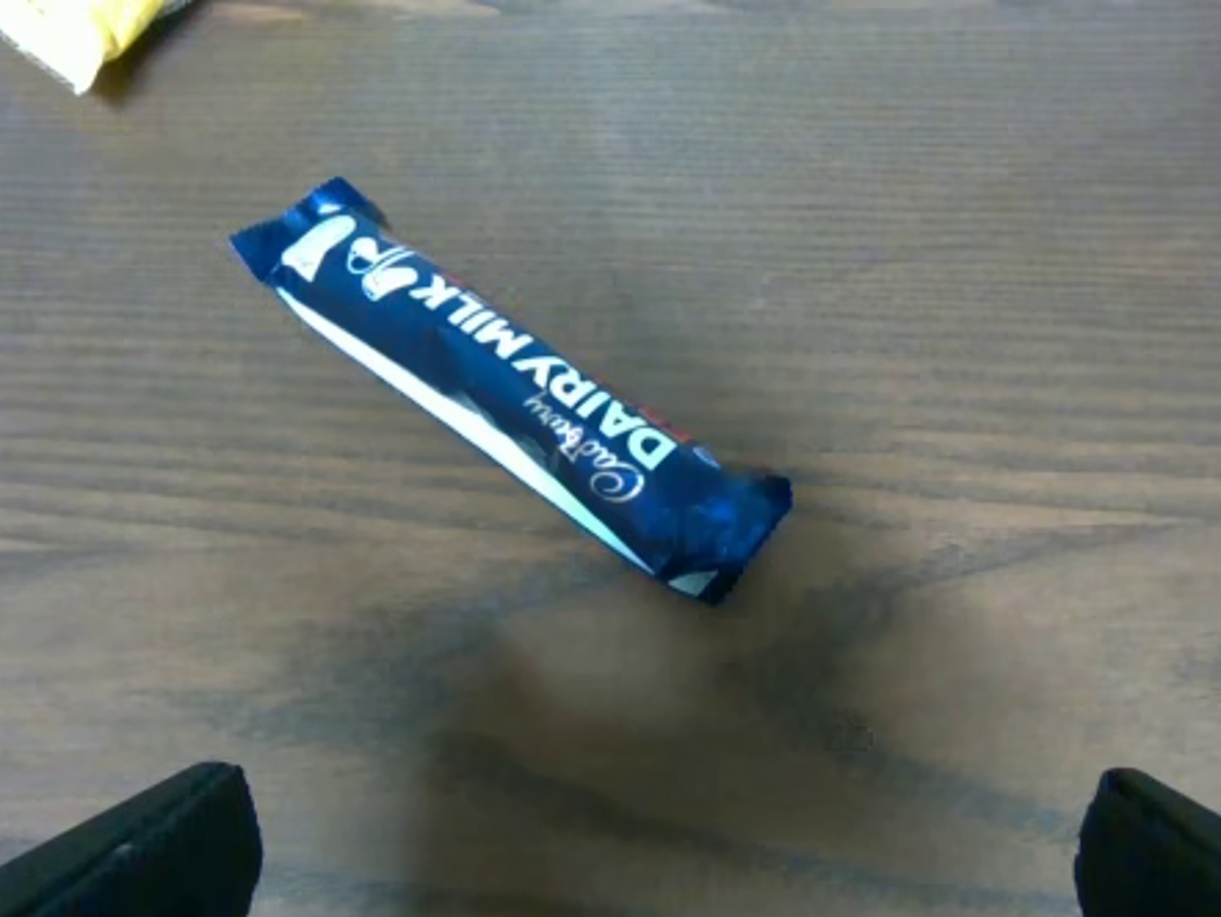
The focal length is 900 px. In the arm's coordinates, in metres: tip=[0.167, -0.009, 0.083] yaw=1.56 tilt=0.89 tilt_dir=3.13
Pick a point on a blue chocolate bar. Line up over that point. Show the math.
Blue chocolate bar: pixel (689, 515)
Where the gripper would land: (653, 863)
Error right in the image ~ 0.007 m
Error up in the image ~ 0.068 m
Image right, in the arm's axes = (cos(yaw), sin(yaw)) = (cos(1.56), sin(1.56)) = (0.011, 1.000)
Image up, in the arm's axes = (-sin(yaw), cos(yaw)) = (-1.000, 0.011)
Move = error right * image right + error up * image up = 0.007 * (0.011, 1.000) + 0.068 * (-1.000, 0.011) = (-0.068, 0.008) m
Goal = tip + move = (0.167, -0.009) + (-0.068, 0.008) = (0.099, -0.001) m
Length of the move = sqrt((-0.068)**2 + 0.008**2) = 0.068 m
Lined up before moving (within 0.02 m)? 0.068 >= 0.02, so no
